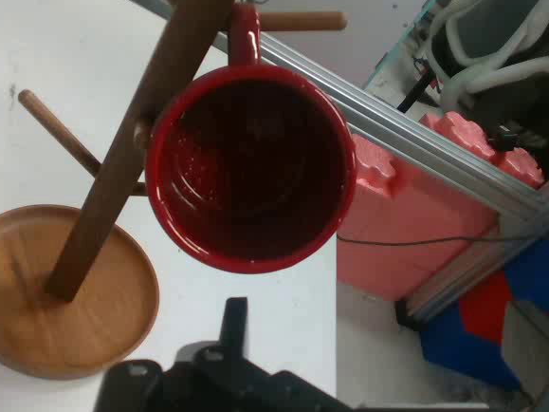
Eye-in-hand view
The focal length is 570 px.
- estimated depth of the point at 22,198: 19.5 inches
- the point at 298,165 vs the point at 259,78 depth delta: 3.2 inches
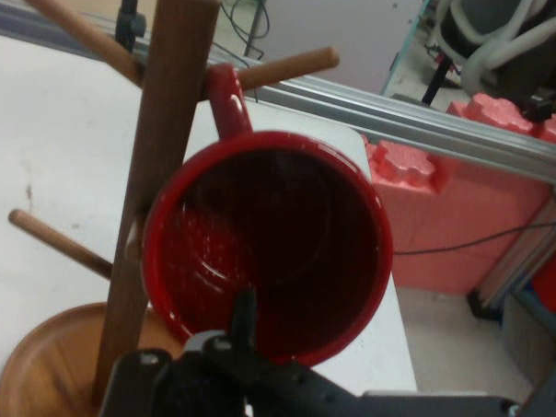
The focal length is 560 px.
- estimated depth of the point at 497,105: 47.4 inches
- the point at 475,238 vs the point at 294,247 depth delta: 40.4 inches
